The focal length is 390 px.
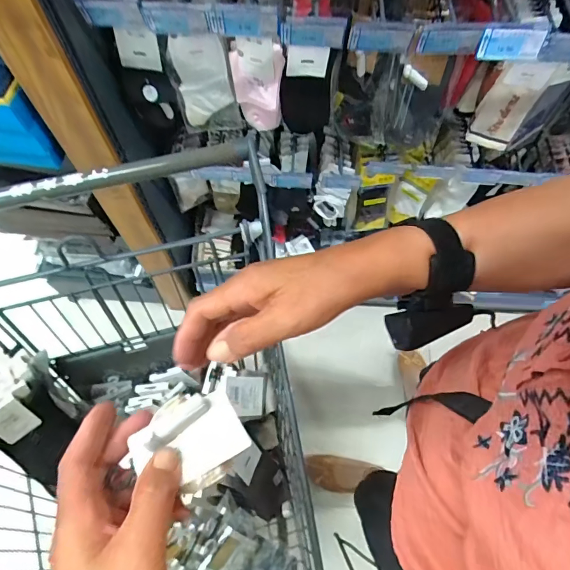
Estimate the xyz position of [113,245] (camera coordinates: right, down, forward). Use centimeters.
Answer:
(-46.8, -10.7, 107.5)

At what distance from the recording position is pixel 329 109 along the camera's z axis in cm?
77.8

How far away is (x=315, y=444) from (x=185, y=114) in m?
1.008

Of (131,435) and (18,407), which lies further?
(18,407)

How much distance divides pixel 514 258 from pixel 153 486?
0.292 m

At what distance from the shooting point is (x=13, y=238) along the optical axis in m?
1.114

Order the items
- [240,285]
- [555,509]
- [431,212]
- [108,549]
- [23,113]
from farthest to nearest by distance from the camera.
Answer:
[431,212], [23,113], [240,285], [108,549], [555,509]

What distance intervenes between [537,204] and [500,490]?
0.197 metres

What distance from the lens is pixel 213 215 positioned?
1.211 m

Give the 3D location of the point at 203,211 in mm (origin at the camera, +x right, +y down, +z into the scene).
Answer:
(-251, -225, 1203)

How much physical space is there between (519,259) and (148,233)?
77.8 cm

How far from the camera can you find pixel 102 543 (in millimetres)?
222

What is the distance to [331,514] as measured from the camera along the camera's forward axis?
1163 mm

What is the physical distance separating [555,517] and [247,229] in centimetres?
45.0

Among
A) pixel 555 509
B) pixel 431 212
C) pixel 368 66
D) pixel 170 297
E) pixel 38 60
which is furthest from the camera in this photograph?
pixel 170 297

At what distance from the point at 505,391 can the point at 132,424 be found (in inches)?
10.80

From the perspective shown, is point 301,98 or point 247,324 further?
point 301,98

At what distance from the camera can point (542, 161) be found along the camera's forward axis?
0.953 meters

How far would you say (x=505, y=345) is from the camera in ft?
1.195

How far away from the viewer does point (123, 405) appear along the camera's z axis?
0.719m

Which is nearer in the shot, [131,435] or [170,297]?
[131,435]

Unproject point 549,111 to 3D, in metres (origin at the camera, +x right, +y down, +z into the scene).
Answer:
(0.503, -0.330, 0.749)

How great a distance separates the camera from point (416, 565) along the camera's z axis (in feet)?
1.161
